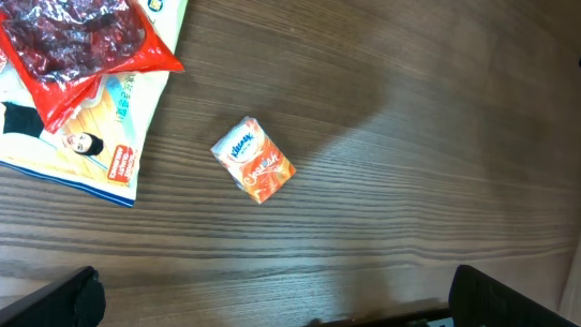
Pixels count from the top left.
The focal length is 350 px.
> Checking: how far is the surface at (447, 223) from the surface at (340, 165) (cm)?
23.7 cm.
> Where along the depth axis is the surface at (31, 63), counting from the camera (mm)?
212 mm.
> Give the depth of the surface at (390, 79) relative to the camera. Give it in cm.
43.6 cm.
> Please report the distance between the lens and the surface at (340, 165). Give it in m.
0.422 m.
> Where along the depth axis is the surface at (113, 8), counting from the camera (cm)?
22.7 cm.
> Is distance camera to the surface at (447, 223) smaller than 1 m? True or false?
True.
